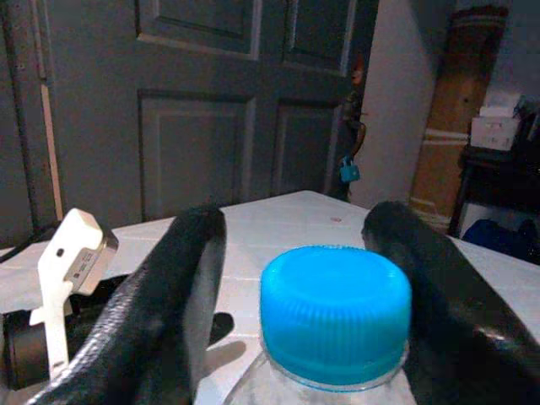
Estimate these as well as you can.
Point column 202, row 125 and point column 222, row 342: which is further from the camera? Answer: point column 202, row 125
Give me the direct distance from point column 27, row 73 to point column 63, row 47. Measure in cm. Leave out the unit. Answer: 6.0
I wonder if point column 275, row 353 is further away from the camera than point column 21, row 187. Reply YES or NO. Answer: NO.
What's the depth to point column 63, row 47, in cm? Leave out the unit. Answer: 48.2
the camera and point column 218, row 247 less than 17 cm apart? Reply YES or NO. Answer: YES.
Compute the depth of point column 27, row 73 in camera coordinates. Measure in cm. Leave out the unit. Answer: 46.8
